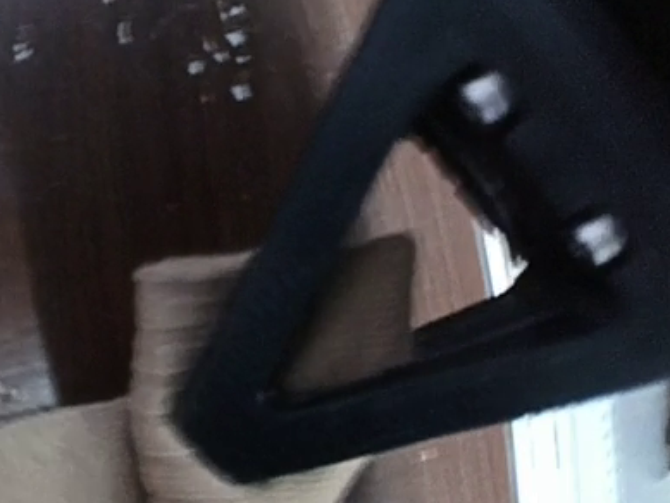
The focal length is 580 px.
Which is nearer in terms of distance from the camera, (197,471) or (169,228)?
(197,471)

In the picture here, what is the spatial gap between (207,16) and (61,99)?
48 millimetres

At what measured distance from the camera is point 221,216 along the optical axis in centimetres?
12.2

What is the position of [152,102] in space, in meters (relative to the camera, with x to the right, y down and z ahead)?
(-0.037, -0.031, 0.114)

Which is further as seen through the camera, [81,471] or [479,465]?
[479,465]

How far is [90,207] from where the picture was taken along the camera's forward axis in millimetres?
99

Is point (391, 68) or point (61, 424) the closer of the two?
point (391, 68)

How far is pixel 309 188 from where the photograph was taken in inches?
2.85

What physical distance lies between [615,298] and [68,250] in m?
0.09

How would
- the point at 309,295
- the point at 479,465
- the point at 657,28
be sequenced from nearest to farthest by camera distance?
the point at 657,28
the point at 309,295
the point at 479,465

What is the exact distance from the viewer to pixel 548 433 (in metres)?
0.23

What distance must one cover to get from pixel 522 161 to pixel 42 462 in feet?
0.28

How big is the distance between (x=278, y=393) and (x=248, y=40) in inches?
3.74

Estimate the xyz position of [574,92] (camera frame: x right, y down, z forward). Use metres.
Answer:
(0.027, -0.018, 0.060)

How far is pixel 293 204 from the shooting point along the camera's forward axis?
0.07 meters

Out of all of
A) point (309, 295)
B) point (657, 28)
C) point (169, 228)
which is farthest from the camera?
point (169, 228)

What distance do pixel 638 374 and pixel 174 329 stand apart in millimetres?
67

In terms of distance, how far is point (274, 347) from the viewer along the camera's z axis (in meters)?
0.08

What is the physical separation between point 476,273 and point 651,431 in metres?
0.29

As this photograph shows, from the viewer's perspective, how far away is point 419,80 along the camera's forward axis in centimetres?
6.5

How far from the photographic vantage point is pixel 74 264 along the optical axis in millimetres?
95

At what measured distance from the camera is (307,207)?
73 mm

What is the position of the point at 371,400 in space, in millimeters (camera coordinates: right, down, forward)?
(5, 20, 77)
